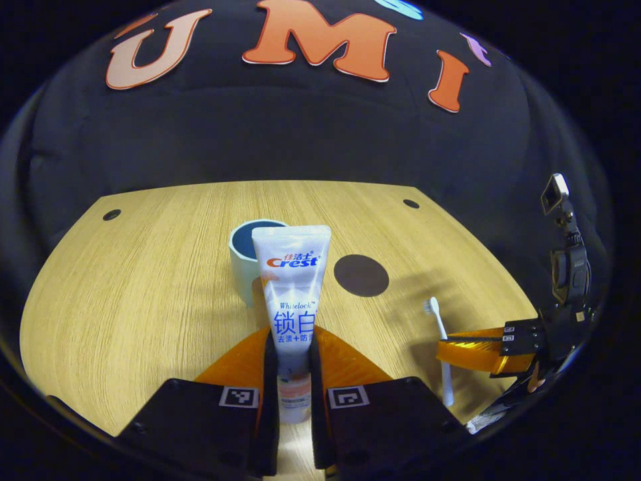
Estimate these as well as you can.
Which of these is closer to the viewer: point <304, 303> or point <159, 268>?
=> Point <304, 303>.
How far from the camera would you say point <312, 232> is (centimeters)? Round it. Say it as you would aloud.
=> Ten centimetres.
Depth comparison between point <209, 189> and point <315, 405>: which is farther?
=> Point <209, 189>.
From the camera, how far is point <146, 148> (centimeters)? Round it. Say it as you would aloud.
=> Thirty-nine centimetres.
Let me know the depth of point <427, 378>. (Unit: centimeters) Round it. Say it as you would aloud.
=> Eighteen centimetres.
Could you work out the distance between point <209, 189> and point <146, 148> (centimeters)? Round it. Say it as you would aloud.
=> Twenty-five centimetres.
